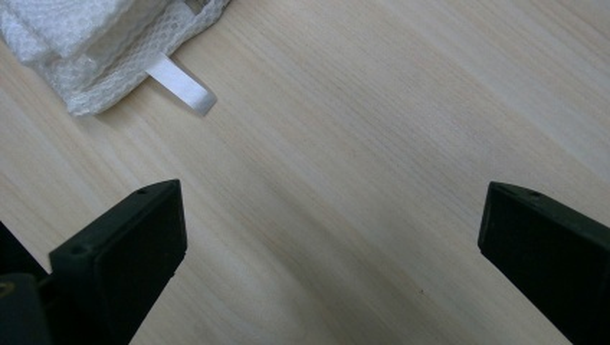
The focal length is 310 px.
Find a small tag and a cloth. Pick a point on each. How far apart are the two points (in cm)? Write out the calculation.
Small tag: pixel (164, 71), depth: about 13.9 cm
Cloth: pixel (89, 43), depth: about 11.7 cm
Gap across the image: about 1.9 cm
Depth gap = 13.9 - 11.7 = 2.2 cm
Total distance = sqrt(gap across the image^2 + depth gap^2) = sqrt(1.9^2 + 2.2^2) = 2.9 cm
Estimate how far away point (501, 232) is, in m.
0.081
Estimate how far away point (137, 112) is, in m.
0.143
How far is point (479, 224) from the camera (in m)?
0.127
